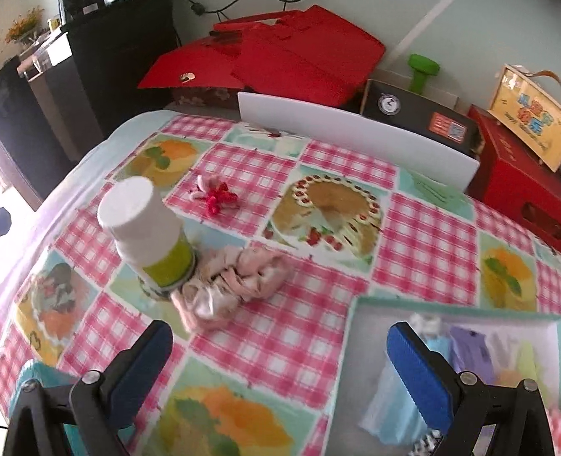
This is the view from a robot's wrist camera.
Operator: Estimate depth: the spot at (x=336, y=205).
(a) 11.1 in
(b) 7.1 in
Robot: (a) 11.1 in
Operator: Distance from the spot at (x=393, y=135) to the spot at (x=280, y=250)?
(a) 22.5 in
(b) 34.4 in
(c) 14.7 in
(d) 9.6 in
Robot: (d) 9.6 in
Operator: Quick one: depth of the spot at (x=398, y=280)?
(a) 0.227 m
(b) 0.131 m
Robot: (a) 0.227 m
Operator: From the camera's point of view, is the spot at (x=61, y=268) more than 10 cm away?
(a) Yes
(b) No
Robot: (a) Yes
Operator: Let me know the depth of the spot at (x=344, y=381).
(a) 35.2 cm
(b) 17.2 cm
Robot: (b) 17.2 cm
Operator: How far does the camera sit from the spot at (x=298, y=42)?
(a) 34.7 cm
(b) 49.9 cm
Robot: (a) 34.7 cm
